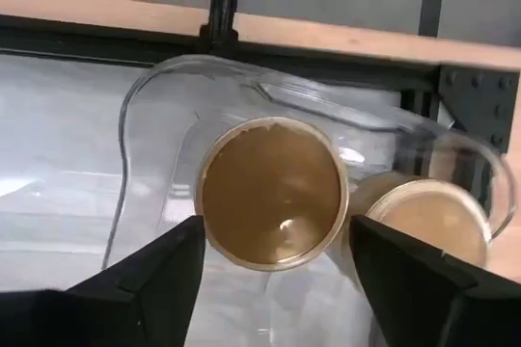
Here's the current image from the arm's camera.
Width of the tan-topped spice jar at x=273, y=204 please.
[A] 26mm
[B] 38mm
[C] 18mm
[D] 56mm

[D]

